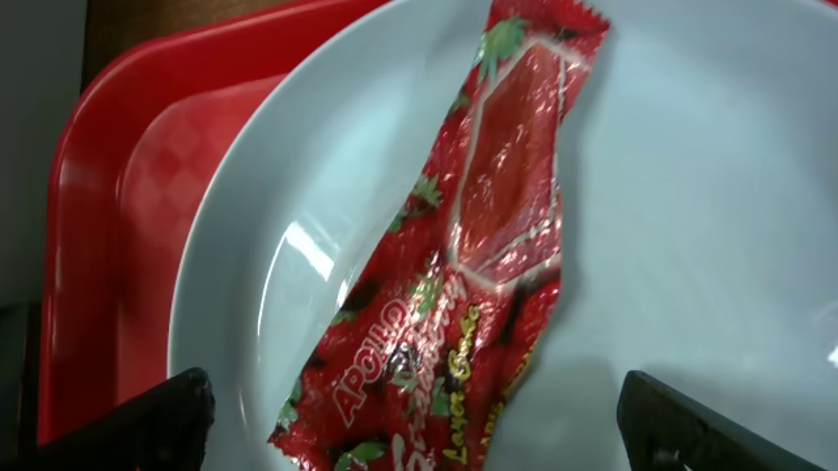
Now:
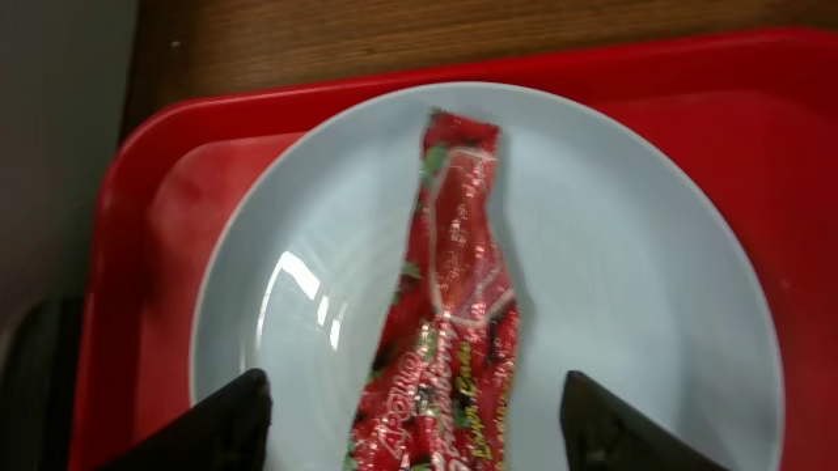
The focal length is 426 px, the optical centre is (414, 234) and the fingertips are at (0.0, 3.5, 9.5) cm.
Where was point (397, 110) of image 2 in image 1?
[452, 3]
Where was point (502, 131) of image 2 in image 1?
[609, 28]
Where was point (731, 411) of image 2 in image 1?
out of view
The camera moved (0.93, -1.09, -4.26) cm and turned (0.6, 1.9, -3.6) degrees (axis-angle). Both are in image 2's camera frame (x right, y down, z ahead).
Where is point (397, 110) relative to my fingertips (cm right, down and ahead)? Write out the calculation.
In image 1: (452, 3)
Lens distortion: small
With the camera's turn undone = (452, 3) rotated by (-0.6, -1.9, 3.6) degrees = (452, 12)
Disparity in y = 12 − 110 = -98 px
Pixels from centre = 12 − 234 = -222 px
Depth = (focal length × move down − pixels from centre × move ahead) ÷ disparity = (426 × (-1.09) − (-222) × (-4.26)) ÷ (-98) = (-464.34 − 945.72) ÷ (-98) = -1410.06 ÷ (-98) = 14.4 cm
Right of the camera = (x − centre x) × depth ÷ focal length = (397 − 414) × 14.4 ÷ 426 = -0.6 cm
Down from the camera = (y − centre y) × depth ÷ focal length = (110 − 234) × 14.4 ÷ 426 = -4.2 cm
Offset = (right, down, depth) − fingertips = (-0.6, -4.2, 14.4) − (0.0, 3.5, 9.5) = (-0.6, -7.7, 4.9) cm
Between the fingers? no
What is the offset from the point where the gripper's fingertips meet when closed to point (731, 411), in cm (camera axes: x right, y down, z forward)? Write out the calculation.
In image 1: out of view, so can't triangulate
Estimated depth ≈ 11.9 cm
Right of the camera ≈ 9.0 cm
Down from the camera ≈ 5.0 cm
Offset = (right, down, depth) − fingertips = (9.0, 5.0, 11.9) − (0.0, 3.5, 9.5) = (9.0, 1.5, 2.4) cm
Between the fingers? no
